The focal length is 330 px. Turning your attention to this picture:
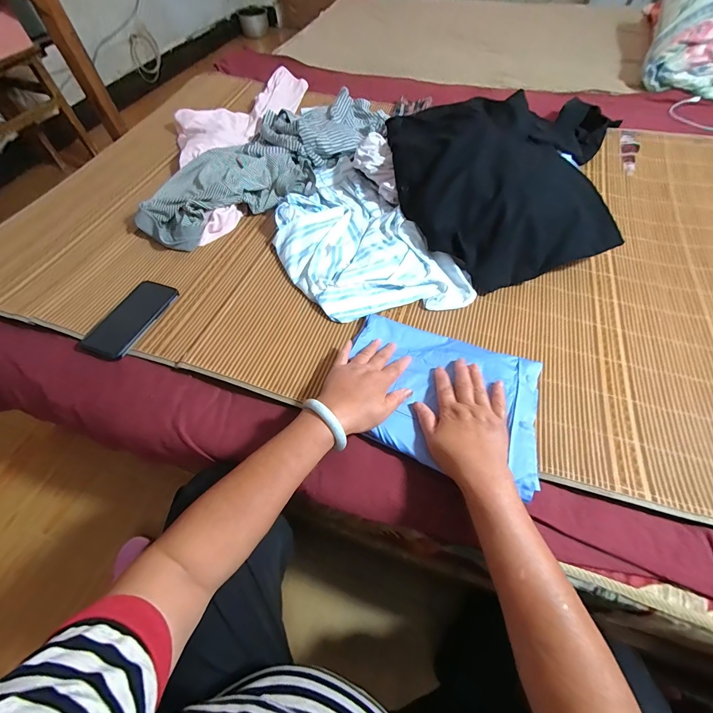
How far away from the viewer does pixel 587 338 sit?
22.29 inches

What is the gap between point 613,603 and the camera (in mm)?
401

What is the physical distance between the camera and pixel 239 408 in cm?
48.7

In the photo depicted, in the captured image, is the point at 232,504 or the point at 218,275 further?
the point at 218,275

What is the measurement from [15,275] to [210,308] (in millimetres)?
380

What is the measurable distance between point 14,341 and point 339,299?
525mm

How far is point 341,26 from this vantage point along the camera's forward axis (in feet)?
3.983

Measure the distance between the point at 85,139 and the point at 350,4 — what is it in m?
1.240

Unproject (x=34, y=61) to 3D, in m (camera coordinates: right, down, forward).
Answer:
(-1.062, -0.974, 1.073)

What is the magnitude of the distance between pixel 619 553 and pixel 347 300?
498mm

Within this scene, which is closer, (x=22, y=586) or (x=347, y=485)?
(x=347, y=485)

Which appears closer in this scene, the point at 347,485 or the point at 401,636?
the point at 347,485

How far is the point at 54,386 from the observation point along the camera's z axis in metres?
0.493

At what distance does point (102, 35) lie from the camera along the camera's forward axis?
1509 mm

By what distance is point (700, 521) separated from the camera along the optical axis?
0.398 metres

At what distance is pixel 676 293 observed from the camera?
2.036 ft

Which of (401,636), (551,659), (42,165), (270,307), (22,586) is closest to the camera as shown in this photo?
(551,659)

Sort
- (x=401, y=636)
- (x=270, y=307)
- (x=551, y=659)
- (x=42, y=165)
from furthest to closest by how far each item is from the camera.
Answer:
(x=42, y=165), (x=401, y=636), (x=270, y=307), (x=551, y=659)

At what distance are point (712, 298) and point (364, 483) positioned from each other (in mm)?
706

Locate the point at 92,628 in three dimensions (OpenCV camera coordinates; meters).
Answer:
(-0.190, 0.196, 0.240)

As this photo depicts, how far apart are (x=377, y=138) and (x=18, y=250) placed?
765 millimetres

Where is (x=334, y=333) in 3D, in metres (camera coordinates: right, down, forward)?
(-0.037, -0.039, 0.556)

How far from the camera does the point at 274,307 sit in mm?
585
